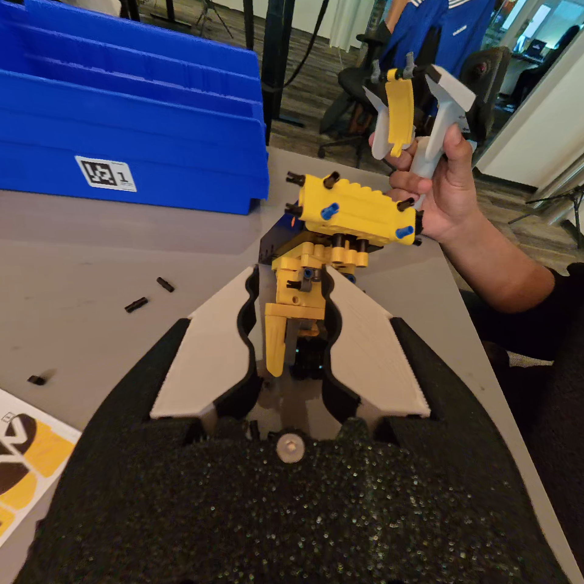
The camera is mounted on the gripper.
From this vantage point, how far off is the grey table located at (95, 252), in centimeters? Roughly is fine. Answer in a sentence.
From the lens, the grey table located at (95, 252) is about 21 centimeters away.
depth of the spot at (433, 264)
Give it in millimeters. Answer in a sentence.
From the lens, the spot at (433, 264) is about 302 millimeters away.
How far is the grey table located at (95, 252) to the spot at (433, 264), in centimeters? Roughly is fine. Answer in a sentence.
The Euclidean distance from the grey table located at (95, 252) to the spot at (433, 264) measures 36 centimeters.
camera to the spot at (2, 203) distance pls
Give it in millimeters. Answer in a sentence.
Along the camera's viewing axis, the spot at (2, 203) is 222 millimeters out.
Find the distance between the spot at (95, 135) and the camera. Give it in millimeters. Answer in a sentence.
The distance between the lens and the spot at (95, 135) is 196 millimeters.
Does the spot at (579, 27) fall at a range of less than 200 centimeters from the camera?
No
